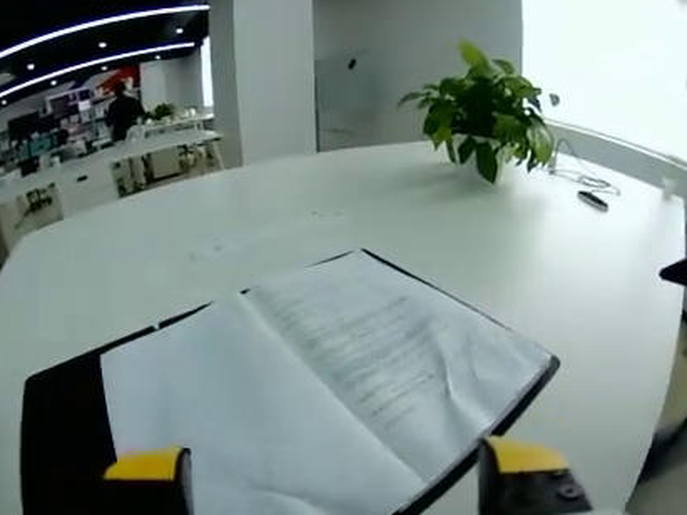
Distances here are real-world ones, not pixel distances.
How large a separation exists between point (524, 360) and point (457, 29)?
2.87 meters

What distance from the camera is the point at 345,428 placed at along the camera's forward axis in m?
0.23

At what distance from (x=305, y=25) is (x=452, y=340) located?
3130 mm

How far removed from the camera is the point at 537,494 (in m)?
0.07

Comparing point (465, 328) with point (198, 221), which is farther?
point (198, 221)

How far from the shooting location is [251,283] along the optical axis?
43.9 centimetres

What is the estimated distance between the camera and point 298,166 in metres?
1.06

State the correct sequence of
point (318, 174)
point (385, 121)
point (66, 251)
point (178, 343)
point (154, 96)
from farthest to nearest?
point (154, 96), point (385, 121), point (318, 174), point (66, 251), point (178, 343)

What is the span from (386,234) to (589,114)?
218.5 centimetres

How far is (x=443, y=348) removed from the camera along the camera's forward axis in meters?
0.31

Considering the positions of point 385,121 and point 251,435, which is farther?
point 385,121

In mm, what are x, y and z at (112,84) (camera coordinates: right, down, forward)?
(-4293, -3397, 5023)

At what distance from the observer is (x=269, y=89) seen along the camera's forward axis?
2.66 m

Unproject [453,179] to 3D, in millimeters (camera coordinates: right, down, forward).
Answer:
(298, -214, 908)

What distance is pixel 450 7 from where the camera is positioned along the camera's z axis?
7.368 ft

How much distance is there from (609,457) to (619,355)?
147 millimetres

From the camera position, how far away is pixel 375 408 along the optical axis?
25.1cm

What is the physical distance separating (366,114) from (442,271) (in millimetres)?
3102

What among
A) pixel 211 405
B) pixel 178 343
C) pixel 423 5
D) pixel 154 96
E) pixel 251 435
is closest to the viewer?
pixel 251 435

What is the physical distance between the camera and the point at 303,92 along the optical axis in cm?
287.3

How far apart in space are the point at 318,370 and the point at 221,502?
0.14m

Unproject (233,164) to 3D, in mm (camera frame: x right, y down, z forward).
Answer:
(-947, -817, 2881)

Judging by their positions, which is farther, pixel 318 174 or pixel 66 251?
pixel 318 174
